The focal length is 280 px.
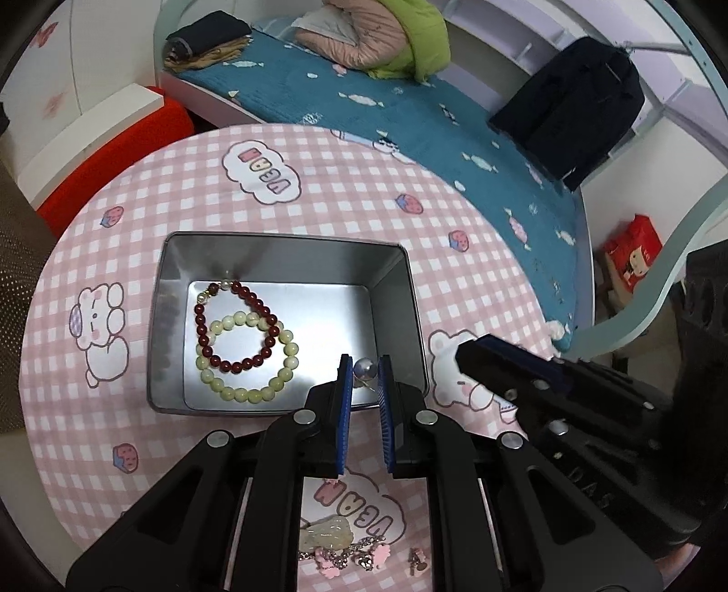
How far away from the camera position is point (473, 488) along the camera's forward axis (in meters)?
0.049

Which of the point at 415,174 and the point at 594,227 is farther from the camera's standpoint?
the point at 594,227

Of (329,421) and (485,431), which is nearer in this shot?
(329,421)

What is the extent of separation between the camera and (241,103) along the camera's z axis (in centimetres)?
66.0

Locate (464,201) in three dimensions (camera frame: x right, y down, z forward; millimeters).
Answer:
(124, -114, 320)

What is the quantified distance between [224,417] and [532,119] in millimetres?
1536

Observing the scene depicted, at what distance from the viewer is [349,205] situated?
0.836ft

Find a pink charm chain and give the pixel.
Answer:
(351,553)

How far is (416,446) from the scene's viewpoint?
7.0 cm

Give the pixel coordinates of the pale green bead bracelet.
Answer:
[285,374]

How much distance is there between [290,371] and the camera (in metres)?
0.179

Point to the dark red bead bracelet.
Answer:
[237, 328]

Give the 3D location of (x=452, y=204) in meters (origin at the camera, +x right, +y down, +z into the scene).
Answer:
(0.105, -0.104, 0.309)

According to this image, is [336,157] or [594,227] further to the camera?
[594,227]

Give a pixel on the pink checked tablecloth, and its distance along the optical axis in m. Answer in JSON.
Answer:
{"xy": [319, 191], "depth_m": 0.249}

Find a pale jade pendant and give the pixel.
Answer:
(328, 538)

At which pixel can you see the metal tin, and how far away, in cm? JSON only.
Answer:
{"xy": [401, 292], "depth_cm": 17.2}

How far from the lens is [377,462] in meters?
0.177

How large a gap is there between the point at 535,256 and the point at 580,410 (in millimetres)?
890

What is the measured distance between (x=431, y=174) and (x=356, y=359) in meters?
0.243

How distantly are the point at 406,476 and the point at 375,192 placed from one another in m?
0.257

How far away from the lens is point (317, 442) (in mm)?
72

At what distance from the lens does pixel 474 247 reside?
11.55 inches
